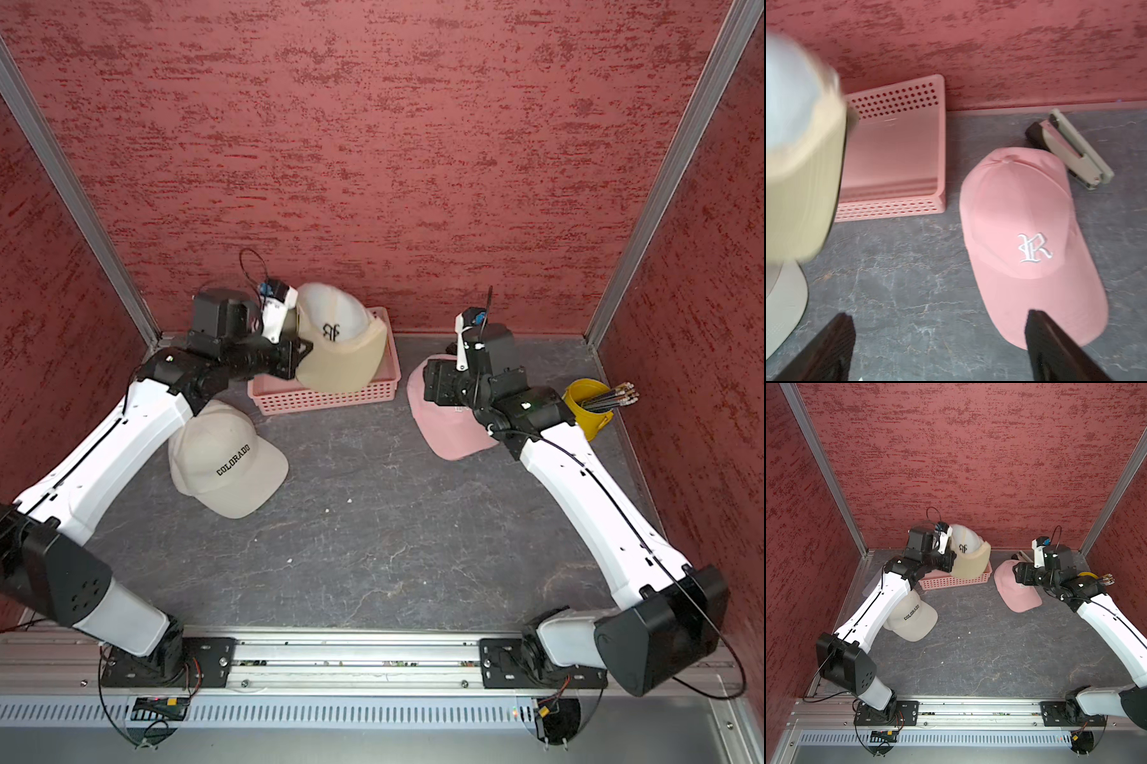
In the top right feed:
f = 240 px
Q1. which way to nudge the arm for the pink cap at column 1023, row 239, left or right
A1. right

Q2. which way to nudge the arm for the stapler at column 1075, row 152, left or right
A2. right

Q3. how far ahead of the gripper tips is the pink cap at column 1023, row 239 along its axis
[millimeters]
A3. 179

Q4. How far does the TCP still need to travel forward to reach the level of the stapler at column 1075, row 152? [millimeters]
A4. 318

